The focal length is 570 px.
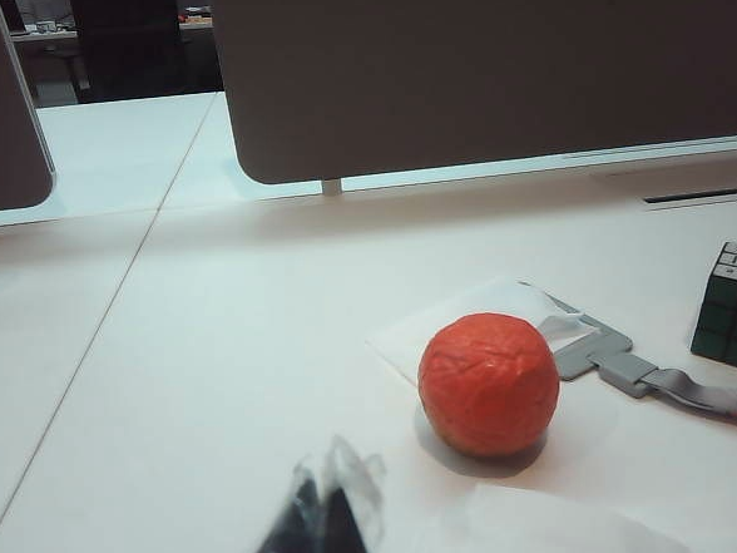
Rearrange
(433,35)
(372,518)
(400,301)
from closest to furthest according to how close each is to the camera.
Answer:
(372,518) → (400,301) → (433,35)

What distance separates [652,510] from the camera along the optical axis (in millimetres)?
266

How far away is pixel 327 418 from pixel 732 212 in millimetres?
461

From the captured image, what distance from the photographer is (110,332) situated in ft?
1.427

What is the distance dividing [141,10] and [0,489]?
266.1 cm

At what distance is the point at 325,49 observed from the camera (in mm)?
586

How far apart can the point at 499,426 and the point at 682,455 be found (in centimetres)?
10.7

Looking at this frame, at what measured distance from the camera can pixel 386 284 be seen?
0.475 metres

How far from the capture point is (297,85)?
600 mm

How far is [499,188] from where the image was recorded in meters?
0.654

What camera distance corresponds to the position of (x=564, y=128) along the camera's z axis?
665mm

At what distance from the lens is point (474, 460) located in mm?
299

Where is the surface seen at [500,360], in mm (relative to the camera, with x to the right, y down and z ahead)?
(62, 40, 267)

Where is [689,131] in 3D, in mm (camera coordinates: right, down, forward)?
(390, -177, 690)

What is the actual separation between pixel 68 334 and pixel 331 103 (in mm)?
346

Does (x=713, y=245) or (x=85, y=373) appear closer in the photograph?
(x=85, y=373)

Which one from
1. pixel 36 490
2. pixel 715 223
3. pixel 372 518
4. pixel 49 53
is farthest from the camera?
pixel 49 53

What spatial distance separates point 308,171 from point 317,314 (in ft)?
0.847

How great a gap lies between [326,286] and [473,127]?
29.3 cm

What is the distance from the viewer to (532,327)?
11.46 inches

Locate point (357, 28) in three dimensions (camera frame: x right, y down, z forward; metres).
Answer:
(-0.011, -0.252, 0.580)

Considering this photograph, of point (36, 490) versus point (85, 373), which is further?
point (85, 373)

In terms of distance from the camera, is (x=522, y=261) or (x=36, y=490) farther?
(x=522, y=261)
